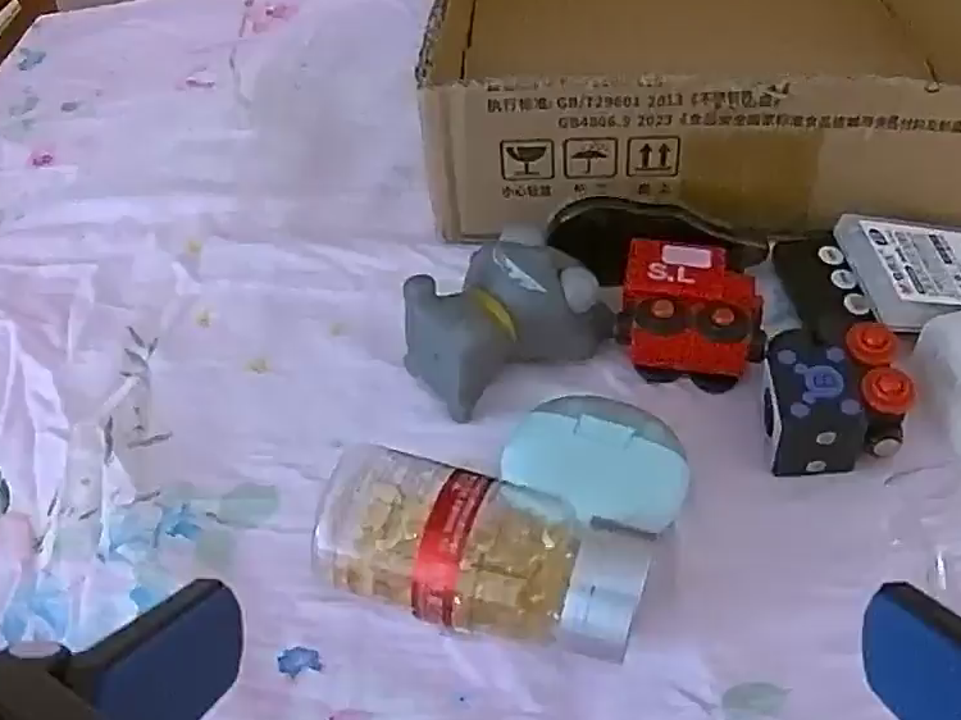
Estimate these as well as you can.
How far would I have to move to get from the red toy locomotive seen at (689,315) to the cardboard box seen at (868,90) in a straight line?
Around 11.1 cm.

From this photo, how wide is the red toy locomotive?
I'd say 4.9 cm.

